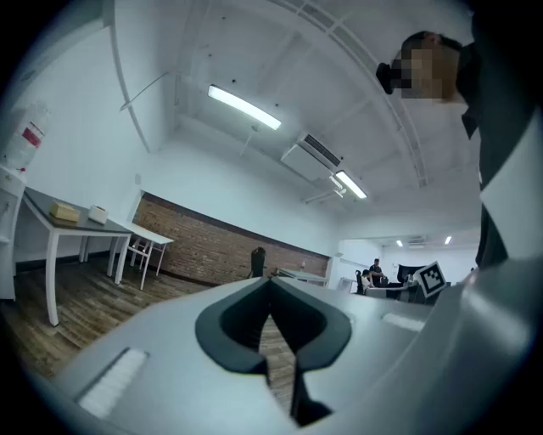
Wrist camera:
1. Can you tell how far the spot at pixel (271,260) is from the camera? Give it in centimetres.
That's 275.2 centimetres.
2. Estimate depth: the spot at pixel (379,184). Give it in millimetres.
Close to 2511 millimetres.
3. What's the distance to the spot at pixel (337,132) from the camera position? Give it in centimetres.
Somewhere near 181.4 centimetres.
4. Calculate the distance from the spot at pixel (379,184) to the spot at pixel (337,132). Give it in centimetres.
roughly 180.9 centimetres
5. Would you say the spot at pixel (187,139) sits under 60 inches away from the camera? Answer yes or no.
no
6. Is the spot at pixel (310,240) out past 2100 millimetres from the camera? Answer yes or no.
yes
